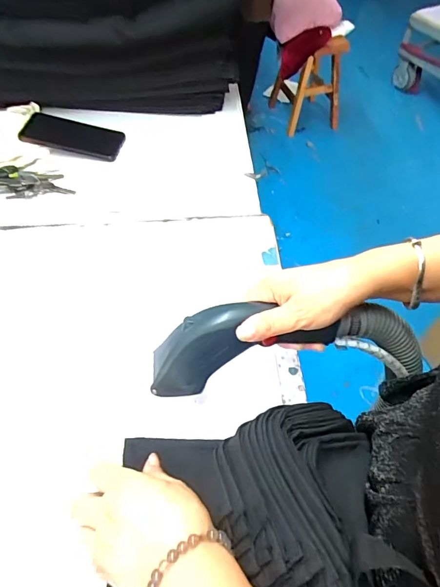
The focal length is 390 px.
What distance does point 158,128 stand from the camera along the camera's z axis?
757mm

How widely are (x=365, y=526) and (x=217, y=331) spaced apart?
0.20 meters

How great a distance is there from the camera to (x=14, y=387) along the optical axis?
0.59 meters

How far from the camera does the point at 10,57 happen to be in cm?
63.0

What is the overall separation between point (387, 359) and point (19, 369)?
0.52 m

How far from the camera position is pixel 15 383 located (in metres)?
0.59

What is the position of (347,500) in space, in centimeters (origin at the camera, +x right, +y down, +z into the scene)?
(10.7, 17.4, 32.7)

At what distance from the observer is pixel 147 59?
0.64 meters

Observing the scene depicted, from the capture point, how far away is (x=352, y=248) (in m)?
2.05

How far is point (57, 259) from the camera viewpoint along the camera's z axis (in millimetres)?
584

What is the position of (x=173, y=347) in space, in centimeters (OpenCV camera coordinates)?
(-4.3, 5.0, 35.9)

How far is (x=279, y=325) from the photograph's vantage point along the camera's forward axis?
342mm

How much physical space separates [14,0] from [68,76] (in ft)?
0.39

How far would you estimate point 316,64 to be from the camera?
2094 millimetres

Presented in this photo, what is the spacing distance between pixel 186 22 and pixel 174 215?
1.036 feet

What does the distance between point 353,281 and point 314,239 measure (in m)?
1.58

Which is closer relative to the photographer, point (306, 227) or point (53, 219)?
point (53, 219)

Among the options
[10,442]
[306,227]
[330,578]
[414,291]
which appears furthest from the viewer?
[306,227]

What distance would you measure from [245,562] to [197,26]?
2.393 ft

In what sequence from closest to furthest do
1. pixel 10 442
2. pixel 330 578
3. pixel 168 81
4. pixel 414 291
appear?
pixel 330 578 → pixel 414 291 → pixel 10 442 → pixel 168 81

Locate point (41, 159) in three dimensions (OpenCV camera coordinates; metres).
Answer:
(-0.304, -0.228, 0.662)

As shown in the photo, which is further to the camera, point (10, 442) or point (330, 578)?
point (10, 442)
